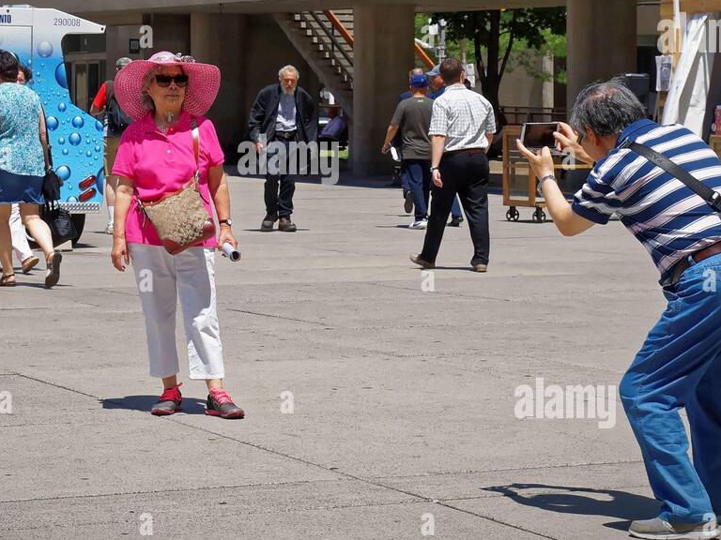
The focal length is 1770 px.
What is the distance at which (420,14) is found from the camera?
50589mm

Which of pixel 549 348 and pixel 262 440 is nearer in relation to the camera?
pixel 262 440

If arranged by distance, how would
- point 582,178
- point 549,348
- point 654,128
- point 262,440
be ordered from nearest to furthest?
point 654,128 < point 262,440 < point 549,348 < point 582,178

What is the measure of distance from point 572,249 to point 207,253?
1018cm

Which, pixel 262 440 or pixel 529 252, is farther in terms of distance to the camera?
pixel 529 252

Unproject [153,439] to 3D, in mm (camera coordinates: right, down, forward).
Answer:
(-928, 760, 7929)

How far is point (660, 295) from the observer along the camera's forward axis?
13.8 meters

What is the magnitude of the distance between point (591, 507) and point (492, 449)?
113 cm

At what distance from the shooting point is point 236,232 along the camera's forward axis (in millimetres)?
20503

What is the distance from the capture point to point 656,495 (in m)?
6.23

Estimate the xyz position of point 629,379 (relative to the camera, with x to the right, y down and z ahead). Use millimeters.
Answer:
(943, 383, 6270)

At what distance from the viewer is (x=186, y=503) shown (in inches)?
261

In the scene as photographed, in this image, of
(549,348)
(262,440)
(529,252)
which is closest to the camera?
(262,440)

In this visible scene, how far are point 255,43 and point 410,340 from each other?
2968 centimetres

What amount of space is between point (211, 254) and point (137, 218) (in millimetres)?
406

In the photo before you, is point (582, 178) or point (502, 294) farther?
point (582, 178)

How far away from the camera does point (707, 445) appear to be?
6.39 metres

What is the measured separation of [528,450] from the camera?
25.5 feet

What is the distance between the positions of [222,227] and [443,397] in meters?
1.45

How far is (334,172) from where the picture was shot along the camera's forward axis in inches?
1400

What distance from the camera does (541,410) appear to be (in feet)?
28.6

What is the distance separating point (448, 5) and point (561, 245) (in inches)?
704

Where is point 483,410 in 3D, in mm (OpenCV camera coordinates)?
(600, 688, 8736)
